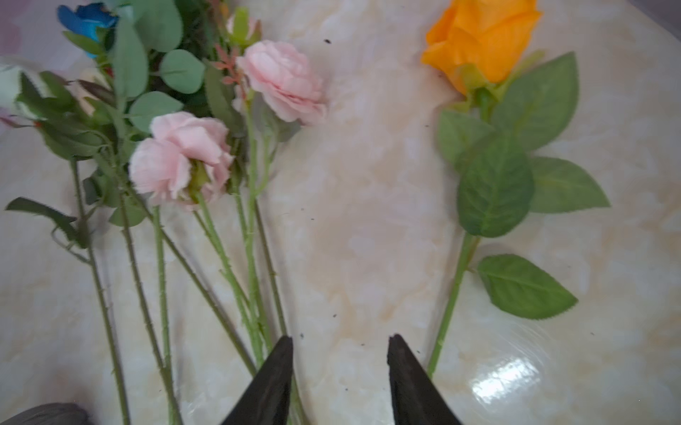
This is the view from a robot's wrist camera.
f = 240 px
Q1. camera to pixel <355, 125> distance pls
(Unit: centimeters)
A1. 20.1 centimeters.

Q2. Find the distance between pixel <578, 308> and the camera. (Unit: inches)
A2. 5.7 inches.

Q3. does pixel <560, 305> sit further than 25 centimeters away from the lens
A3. No.

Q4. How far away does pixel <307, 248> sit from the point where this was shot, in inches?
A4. 7.7 inches.

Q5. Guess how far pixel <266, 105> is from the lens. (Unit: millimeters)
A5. 179 millimeters.

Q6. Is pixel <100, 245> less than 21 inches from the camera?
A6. Yes.

